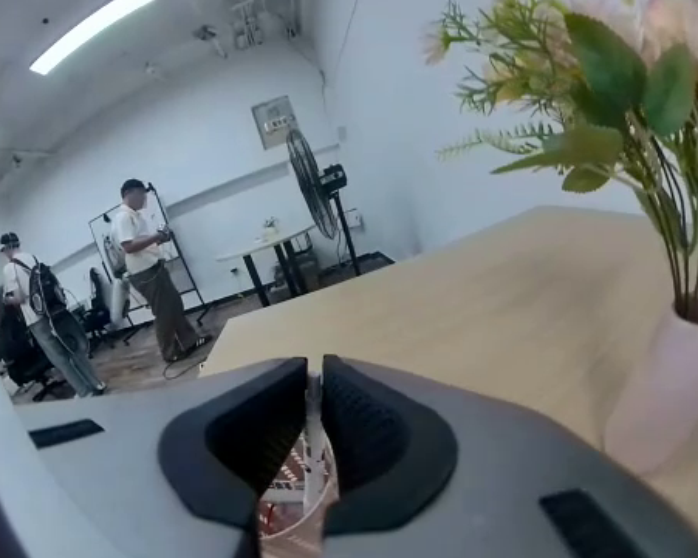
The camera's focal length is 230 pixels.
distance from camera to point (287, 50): 1944 mm
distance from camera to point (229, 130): 2180 mm
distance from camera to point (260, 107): 2161 mm
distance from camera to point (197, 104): 1959 mm
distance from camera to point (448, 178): 1115 mm
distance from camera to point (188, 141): 2099 mm
